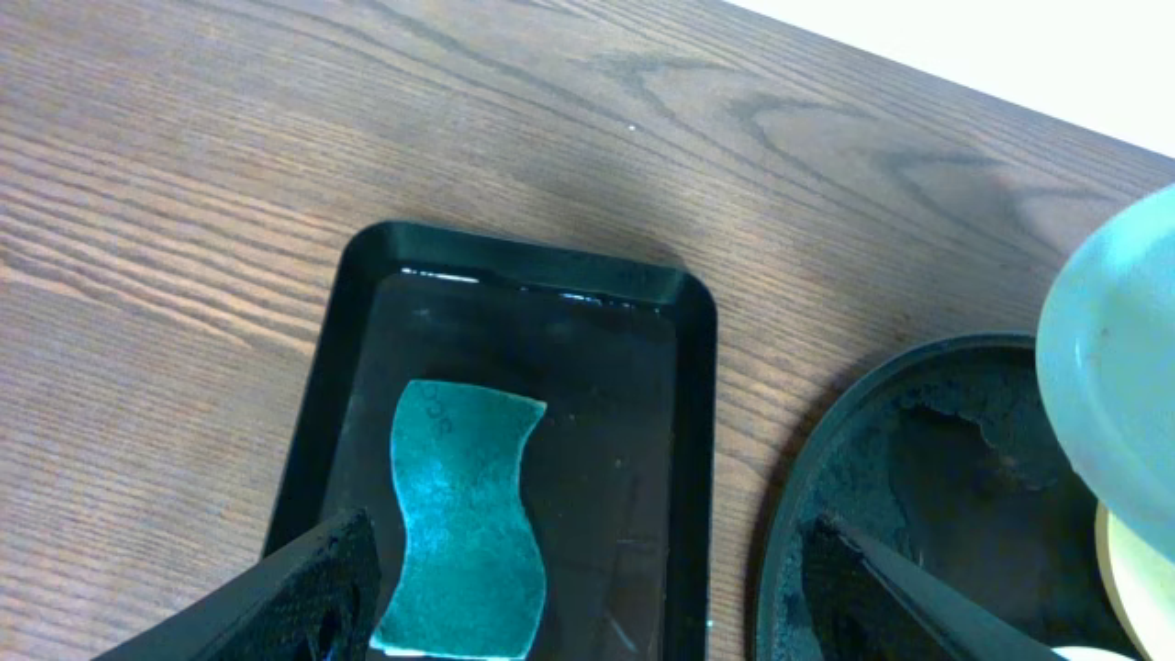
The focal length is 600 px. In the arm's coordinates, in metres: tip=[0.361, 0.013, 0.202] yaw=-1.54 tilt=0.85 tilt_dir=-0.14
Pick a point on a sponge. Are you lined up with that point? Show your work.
Sponge: at (463, 614)
Where the gripper would land if it went straight down: (510, 556)
Offset right in the image ≈ -0.019 m
Offset up in the image ≈ -0.022 m
Image right, in the arm's axes = (cos(yaw), sin(yaw)) = (cos(-1.54), sin(-1.54)) = (0.031, -1.000)
Image up, in the arm's axes = (-sin(yaw), cos(yaw)) = (1.000, 0.031)
Move = offset right · image right + offset up · image up = -0.019 · (0.031, -1.000) + (-0.022) · (1.000, 0.031) = (-0.023, 0.018) m
Goal = tip + move = (0.361, 0.013) + (-0.023, 0.018) = (0.338, 0.031) m
Length of the move = √((-0.023)² + 0.018²) = 0.029 m
Lined up (within 0.02 m)? 0.029 ≥ 0.02, so no
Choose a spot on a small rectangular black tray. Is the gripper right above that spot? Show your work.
Small rectangular black tray: at (573, 329)
Where the gripper would land if it went straight down: (510, 556)
Offset right in the image ≈ 0.030 m
Offset up in the image ≈ 0.119 m
Image right, in the arm's axes = (cos(yaw), sin(yaw)) = (cos(-1.54), sin(-1.54)) = (0.031, -1.000)
Image up, in the arm's axes = (-sin(yaw), cos(yaw)) = (1.000, 0.031)
Move = offset right · image right + offset up · image up = 0.030 · (0.031, -1.000) + 0.119 · (1.000, 0.031) = (0.120, -0.026) m
Goal = tip + move = (0.361, 0.013) + (0.120, -0.026) = (0.481, -0.013) m
Length of the move = √(0.120² + (-0.026)²) = 0.123 m
Lined up (within 0.02 m)? 0.123 ≥ 0.02, so no
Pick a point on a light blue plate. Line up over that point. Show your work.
Light blue plate: at (1107, 320)
Where the gripper would land if it went straight down: (510, 556)
Offset right in the image ≈ 0.241 m
Offset up in the image ≈ 0.096 m
Image right, in the arm's axes = (cos(yaw), sin(yaw)) = (cos(-1.54), sin(-1.54)) = (0.031, -1.000)
Image up, in the arm's axes = (-sin(yaw), cos(yaw)) = (1.000, 0.031)
Move = offset right · image right + offset up · image up = 0.241 · (0.031, -1.000) + 0.096 · (1.000, 0.031) = (0.103, -0.238) m
Goal = tip + move = (0.361, 0.013) + (0.103, -0.238) = (0.464, -0.225) m
Length of the move = √(0.103² + (-0.238)²) = 0.259 m
Lined up to begin with (within 0.02 m)? 0.259 ≥ 0.02, so no
